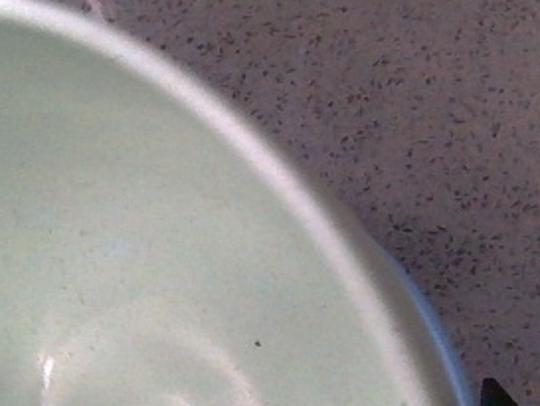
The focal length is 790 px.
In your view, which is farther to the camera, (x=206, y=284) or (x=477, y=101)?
(x=477, y=101)

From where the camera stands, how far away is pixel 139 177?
12.8cm

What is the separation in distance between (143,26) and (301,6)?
0.177 ft

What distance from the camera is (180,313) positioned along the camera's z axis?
139 mm

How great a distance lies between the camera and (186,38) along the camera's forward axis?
0.894ft

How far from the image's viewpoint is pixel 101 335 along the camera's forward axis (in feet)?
0.479

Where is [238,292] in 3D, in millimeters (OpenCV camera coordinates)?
(-5, 15, 131)

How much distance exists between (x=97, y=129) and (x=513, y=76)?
6.98 inches

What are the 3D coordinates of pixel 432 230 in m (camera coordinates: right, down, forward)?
(0.050, 0.009, 0.238)

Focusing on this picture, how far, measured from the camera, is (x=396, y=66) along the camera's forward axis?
0.264 m

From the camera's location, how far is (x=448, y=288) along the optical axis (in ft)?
0.755

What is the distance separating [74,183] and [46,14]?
1.45 inches

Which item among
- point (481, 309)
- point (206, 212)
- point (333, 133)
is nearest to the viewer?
point (206, 212)

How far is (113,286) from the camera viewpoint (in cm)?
14.3

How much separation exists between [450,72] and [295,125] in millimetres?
56

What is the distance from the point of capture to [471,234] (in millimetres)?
237

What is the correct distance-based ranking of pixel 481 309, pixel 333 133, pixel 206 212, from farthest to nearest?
pixel 333 133
pixel 481 309
pixel 206 212

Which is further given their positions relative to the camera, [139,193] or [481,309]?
[481,309]

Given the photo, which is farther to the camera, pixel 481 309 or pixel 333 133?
pixel 333 133

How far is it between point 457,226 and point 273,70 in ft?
0.265

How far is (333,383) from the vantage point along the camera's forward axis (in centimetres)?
12.3

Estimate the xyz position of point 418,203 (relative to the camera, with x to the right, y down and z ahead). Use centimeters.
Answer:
(4.6, 0.0, 24.3)

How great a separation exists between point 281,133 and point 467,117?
61mm
